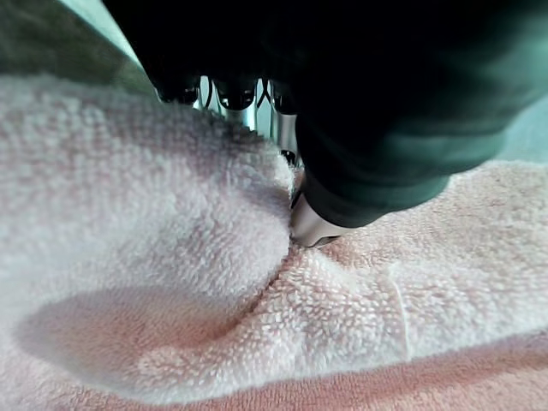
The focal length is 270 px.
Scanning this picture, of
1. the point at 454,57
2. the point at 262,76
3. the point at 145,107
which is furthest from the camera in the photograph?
the point at 145,107

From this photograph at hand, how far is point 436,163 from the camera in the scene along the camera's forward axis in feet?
0.197

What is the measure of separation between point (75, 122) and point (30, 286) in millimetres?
68

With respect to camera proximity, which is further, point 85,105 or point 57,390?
point 57,390

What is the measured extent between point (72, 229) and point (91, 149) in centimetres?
3.1

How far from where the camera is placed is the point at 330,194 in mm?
78

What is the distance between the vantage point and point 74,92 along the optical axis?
0.278ft

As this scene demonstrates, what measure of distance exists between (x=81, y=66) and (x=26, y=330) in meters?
0.112

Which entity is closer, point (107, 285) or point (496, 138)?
point (496, 138)

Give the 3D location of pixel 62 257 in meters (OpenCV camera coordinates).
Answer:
(-0.083, 0.014, 0.103)

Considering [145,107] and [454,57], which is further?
[145,107]

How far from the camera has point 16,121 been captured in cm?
8.1

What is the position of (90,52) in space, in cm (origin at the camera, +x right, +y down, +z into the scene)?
(-7.8, -6.9, 11.0)

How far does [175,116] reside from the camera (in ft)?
0.324

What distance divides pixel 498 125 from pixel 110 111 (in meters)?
0.108

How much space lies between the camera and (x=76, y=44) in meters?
0.109

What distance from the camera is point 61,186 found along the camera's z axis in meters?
0.092

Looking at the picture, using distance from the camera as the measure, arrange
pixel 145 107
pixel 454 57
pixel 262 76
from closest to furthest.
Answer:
1. pixel 454 57
2. pixel 262 76
3. pixel 145 107

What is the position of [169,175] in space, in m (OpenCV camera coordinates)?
(-0.042, -0.017, 0.102)

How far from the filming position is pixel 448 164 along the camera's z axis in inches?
2.38

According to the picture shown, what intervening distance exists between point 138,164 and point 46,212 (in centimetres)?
3.4

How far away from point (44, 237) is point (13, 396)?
0.238ft

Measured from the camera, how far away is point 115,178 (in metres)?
0.098
